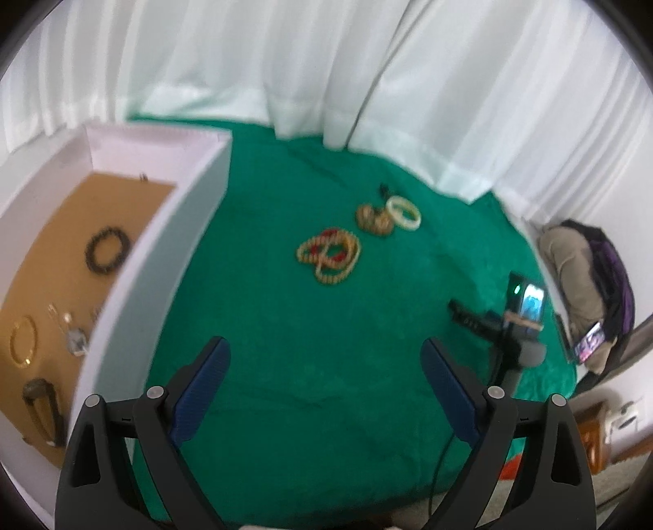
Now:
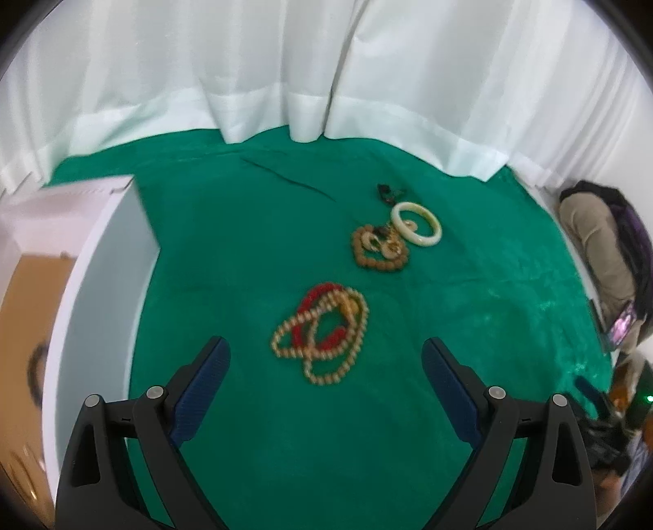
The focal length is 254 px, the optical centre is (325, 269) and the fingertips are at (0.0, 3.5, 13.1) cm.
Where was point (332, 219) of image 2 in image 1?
[345, 197]
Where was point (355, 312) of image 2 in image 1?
[353, 247]
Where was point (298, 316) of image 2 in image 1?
[316, 241]
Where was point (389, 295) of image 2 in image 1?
[376, 246]
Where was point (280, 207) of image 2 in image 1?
[311, 184]
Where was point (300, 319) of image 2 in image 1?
[317, 243]
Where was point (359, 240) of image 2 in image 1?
[361, 211]
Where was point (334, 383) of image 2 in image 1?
[333, 284]
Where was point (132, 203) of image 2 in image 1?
[226, 152]
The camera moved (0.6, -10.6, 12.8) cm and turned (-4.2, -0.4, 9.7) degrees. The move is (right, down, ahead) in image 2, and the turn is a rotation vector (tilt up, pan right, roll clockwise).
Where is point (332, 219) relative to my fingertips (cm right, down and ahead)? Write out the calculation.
Same point in image 1: (345, 197)
Lens distortion: too large to triangulate
Depth by eye ≈ 31.2 cm
Right of the camera ≈ 0.8 cm
Down from the camera ≈ -6.3 cm
Offset = (right, down, depth) - fingertips = (0.8, -6.3, 31.2) - (0.0, 3.5, 13.1) = (0.8, -9.8, 18.1) cm
Between the fingers? no
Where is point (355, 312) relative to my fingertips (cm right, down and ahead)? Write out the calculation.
Same point in image 1: (353, 247)
Lens distortion: small
Corrected for the turn = (353, 247) rotated by (4.2, 0.4, -9.7) degrees = (349, 224)
Shift in y = 224 - 312 = -88 px
Pixels from centre = 224 - 269 = -45 px
Depth = (focal length × move down - pixels from centre × move ahead) / shift = (254 × (-10.6) - (-45) × 12.8) / (-88) = (-2692.4 - (-576)) / (-88) = -2116.4 / (-88) = 24.1 cm
Right of the camera = (x - centre x) × depth / focal length = (355 - 325) × 24.1 / 254 = 2.8 cm
Down from the camera = (y - centre y) × depth / focal length = (312 - 269) × 24.1 / 254 = 4.1 cm
Offset = (right, down, depth) - fingertips = (2.8, 4.1, 24.1) - (0.0, 3.5, 13.1) = (2.8, 0.6, 11.0) cm
Between the fingers? no
